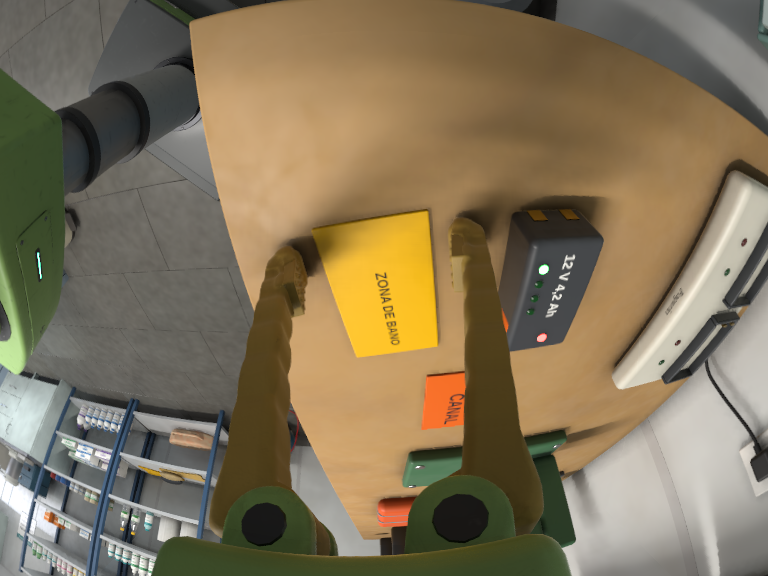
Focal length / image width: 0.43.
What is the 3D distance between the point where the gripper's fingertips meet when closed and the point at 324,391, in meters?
0.153

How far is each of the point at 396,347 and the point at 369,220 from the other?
0.103 m

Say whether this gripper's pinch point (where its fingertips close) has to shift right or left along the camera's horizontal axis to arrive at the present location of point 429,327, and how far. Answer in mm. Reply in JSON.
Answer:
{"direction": "right", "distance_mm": 35}

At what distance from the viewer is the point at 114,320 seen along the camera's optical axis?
144.4 centimetres

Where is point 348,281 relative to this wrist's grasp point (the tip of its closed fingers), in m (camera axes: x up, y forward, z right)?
(-0.015, 0.013, -0.016)

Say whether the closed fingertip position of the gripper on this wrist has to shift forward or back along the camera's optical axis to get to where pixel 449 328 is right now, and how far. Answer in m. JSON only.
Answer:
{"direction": "forward", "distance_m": 0.050}

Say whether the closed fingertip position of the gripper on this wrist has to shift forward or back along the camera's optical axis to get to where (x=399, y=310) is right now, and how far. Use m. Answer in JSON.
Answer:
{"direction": "forward", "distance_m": 0.031}

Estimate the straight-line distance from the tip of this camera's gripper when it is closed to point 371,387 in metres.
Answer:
0.141

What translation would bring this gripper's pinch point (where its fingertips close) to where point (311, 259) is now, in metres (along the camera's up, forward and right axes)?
(-0.002, 0.005, -0.035)

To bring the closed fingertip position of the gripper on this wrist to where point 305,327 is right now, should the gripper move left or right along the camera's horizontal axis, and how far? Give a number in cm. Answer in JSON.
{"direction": "left", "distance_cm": 4.8}

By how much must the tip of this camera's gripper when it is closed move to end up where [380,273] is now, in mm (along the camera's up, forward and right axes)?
(-10, 10, 3)

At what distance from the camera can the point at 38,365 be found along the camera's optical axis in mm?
1831

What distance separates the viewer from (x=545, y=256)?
0.468ft

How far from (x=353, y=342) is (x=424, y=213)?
0.106 metres

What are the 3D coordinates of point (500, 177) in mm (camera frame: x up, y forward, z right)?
(55, 149, 58)

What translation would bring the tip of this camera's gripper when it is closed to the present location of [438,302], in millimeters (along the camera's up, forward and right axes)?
(-27, 32, 39)

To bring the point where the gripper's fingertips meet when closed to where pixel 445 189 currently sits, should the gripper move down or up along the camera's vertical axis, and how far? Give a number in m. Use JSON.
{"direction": "up", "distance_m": 0.030}

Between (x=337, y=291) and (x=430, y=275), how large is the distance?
0.055 meters

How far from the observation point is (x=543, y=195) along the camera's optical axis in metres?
0.155

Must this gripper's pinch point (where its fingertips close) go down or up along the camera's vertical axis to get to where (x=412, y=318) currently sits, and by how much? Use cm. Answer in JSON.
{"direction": "down", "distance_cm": 3.8}
